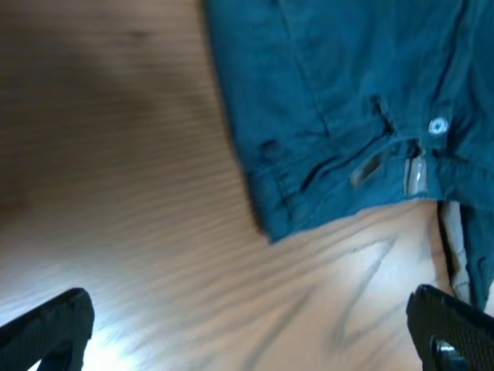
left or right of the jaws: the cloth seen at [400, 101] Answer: right
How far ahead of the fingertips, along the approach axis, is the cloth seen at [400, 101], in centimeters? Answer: 20.7 centimeters
